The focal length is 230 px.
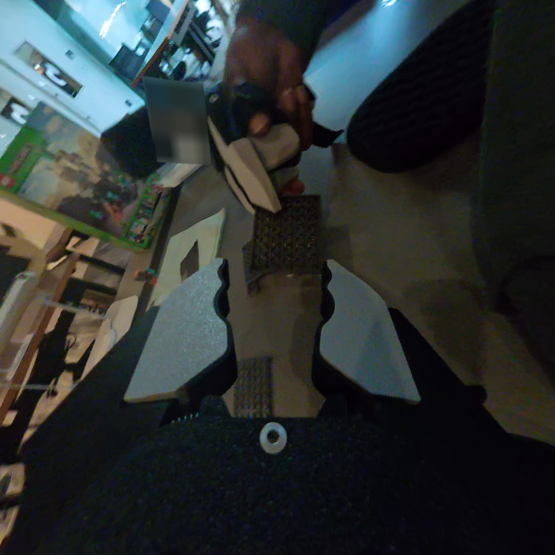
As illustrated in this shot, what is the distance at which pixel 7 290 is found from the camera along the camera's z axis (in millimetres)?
390

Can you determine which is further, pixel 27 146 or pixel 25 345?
pixel 25 345

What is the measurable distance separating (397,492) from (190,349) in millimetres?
60

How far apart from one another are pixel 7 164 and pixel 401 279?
25.64 inches

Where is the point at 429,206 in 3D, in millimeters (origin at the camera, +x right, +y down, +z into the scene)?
(131, -61, 200)

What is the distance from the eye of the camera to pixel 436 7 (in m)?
0.280

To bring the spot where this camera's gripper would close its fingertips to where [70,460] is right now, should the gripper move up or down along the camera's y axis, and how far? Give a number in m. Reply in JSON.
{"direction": "down", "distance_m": 0.047}

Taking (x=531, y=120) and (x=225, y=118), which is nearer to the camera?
(x=531, y=120)

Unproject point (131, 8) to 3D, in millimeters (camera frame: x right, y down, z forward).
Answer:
(-2348, -4332, 3750)

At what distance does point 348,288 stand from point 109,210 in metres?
0.597

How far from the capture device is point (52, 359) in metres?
1.373

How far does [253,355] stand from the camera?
25.5 cm

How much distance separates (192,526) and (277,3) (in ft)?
1.038

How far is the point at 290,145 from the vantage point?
0.174m

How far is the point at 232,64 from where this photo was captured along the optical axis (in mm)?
203

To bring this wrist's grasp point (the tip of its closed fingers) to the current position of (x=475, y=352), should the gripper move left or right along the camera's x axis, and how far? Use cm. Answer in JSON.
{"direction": "right", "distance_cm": 12.8}

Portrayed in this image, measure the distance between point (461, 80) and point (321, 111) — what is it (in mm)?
189

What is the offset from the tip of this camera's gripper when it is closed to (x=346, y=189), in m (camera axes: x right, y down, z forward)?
(0.078, -0.090, 0.118)

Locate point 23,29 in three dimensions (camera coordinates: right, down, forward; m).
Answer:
(-3.992, -3.901, 3.656)

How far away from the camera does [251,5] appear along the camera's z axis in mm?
203

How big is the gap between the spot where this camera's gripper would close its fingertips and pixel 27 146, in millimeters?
589

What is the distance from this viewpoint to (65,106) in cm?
406.9

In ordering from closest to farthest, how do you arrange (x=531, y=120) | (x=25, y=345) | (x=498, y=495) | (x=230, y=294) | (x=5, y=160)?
(x=498, y=495), (x=531, y=120), (x=230, y=294), (x=5, y=160), (x=25, y=345)

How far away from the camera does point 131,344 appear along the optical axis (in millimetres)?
74

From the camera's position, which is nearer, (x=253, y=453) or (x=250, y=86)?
(x=253, y=453)

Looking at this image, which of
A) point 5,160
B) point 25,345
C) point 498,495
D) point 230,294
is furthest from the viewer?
point 25,345

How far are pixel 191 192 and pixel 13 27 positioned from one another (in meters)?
6.106
